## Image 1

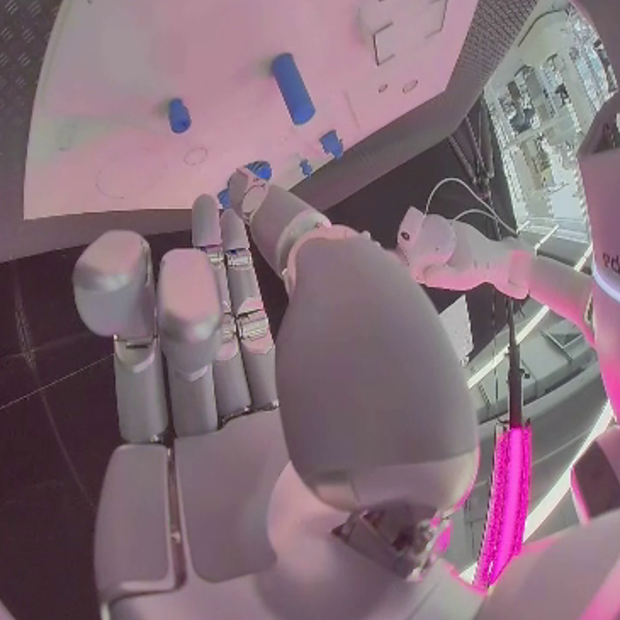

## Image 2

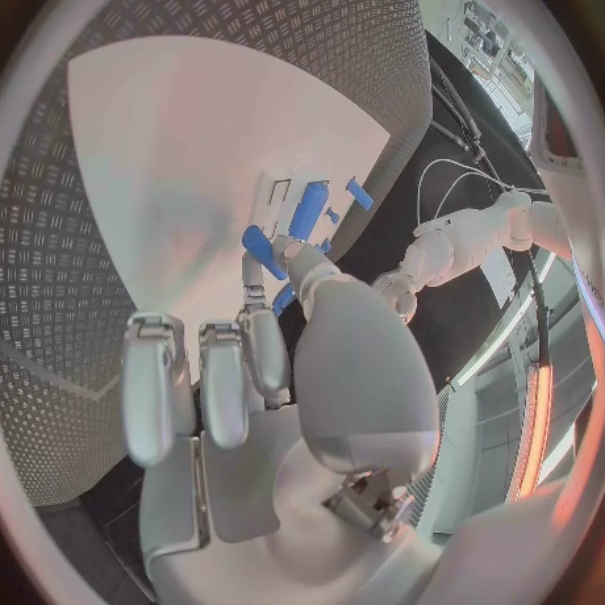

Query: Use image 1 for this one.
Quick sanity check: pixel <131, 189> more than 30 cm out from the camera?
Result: No
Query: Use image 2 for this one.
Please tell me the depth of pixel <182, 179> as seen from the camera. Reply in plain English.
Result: I'd estimate 7.4 cm.
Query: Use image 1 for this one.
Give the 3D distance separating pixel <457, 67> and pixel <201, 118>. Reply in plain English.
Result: My estimate is 34.1 cm.
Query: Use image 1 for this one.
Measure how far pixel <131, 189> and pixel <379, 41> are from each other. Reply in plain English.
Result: The distance is about 23.9 cm.
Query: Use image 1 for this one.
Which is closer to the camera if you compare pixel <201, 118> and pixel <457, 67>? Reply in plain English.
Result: It's pixel <201, 118>.
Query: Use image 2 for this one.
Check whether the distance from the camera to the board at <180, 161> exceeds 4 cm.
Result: Yes
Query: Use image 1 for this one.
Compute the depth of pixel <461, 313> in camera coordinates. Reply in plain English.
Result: I'd estimate 113.9 cm.
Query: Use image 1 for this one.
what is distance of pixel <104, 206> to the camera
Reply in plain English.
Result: The camera is 15.7 cm from pixel <104, 206>.
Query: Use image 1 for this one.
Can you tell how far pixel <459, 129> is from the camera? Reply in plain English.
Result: Around 62.7 cm.
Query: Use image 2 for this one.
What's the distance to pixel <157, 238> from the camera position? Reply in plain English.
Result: Estimated at 8.2 cm.
